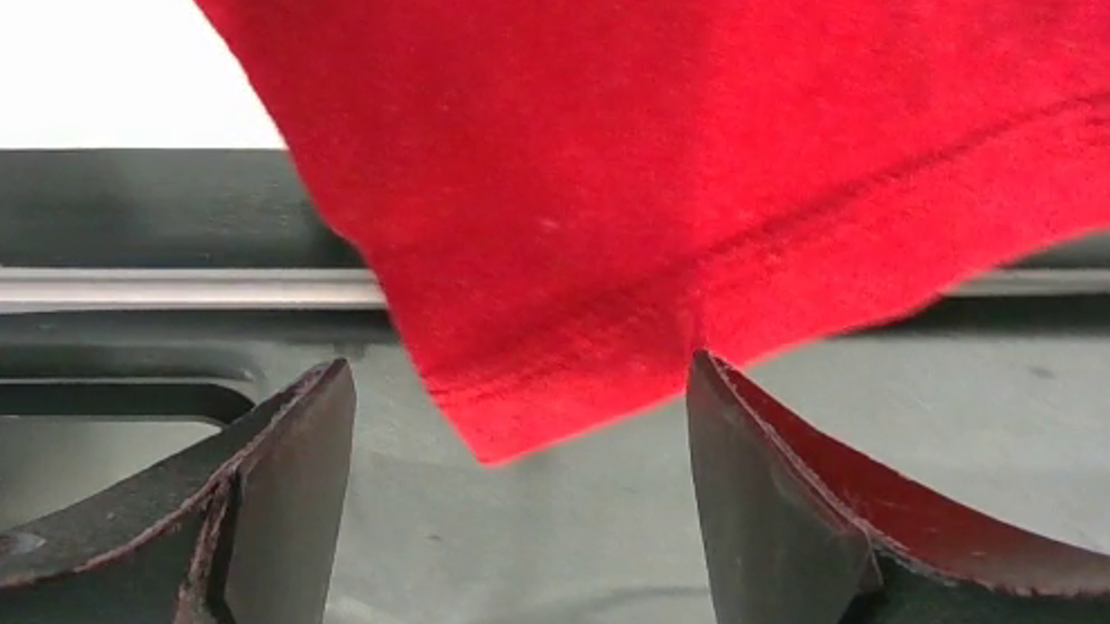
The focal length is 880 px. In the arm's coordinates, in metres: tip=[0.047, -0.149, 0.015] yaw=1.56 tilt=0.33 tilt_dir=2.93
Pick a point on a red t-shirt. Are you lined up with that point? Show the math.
Red t-shirt: pixel (534, 384)
Spot straight below the gripper: (512, 369)
Offset right in the image ≈ 0.004 m
Offset up in the image ≈ -0.003 m
Image right, in the arm's axes = (cos(yaw), sin(yaw)) = (cos(1.56), sin(1.56)) = (0.011, 1.000)
Image up, in the arm's axes = (-sin(yaw), cos(yaw)) = (-1.000, 0.011)
Move = offset right × image right + offset up × image up = 0.004 × (0.011, 1.000) + (-0.003) × (-1.000, 0.011) = (0.003, 0.004) m
Goal = tip + move = (0.047, -0.149) + (0.003, 0.004) = (0.050, -0.145) m
Distance to move = √(0.003² + 0.004²) = 0.005 m
Lined up (within 0.02 m)? 0.005 < 0.02, so yes
